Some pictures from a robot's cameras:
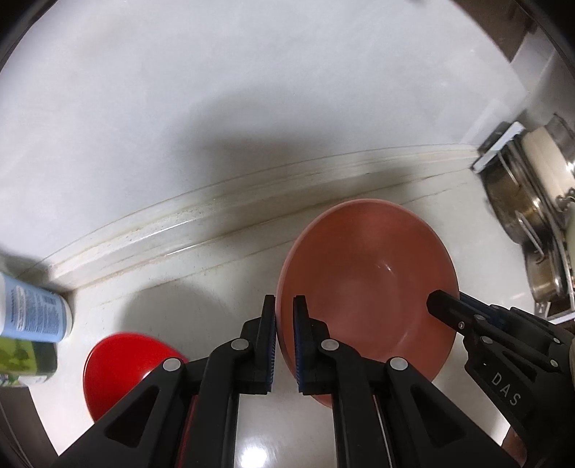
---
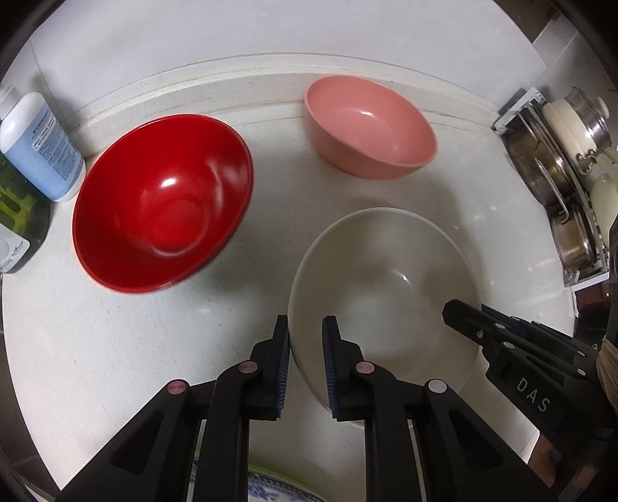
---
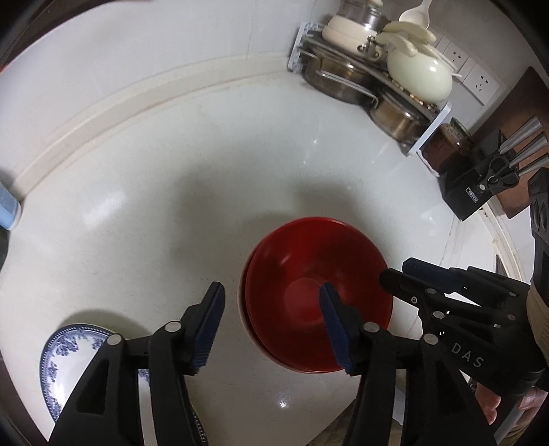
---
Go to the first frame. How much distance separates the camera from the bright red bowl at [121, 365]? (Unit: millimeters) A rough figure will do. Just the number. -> 109
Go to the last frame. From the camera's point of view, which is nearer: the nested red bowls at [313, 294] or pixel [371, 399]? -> pixel [371, 399]
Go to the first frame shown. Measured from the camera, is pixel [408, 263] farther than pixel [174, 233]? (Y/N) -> N.
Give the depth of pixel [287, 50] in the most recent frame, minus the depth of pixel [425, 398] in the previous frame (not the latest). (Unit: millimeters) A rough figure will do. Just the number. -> 356
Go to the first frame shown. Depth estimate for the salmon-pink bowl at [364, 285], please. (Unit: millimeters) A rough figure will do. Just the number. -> 144
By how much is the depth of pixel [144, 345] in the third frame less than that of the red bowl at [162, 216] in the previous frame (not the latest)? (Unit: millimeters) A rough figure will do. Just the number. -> 82
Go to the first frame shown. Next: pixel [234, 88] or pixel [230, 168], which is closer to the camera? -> pixel [234, 88]
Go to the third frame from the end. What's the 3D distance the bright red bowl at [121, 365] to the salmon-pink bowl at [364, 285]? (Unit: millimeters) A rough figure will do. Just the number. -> 191
